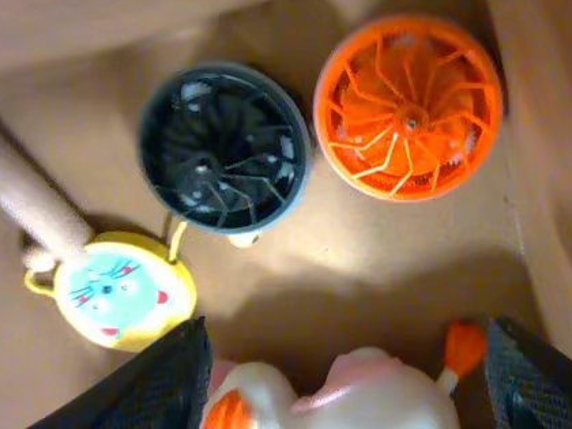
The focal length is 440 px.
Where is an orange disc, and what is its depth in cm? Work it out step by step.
Location: (409, 87)
Endpoints: (315, 108), (501, 108)
Size in the image = 501 − 315 = 186 px
Real size ≈ 5.5 cm
Distance = focal length × real size / size in the image = 440 × 5.5 / 186 = 13.0 cm
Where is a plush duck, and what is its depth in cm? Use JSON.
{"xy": [379, 394], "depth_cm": 15.3}
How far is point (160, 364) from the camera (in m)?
0.072
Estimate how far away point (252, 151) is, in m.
0.144
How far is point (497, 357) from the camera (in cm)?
9.0
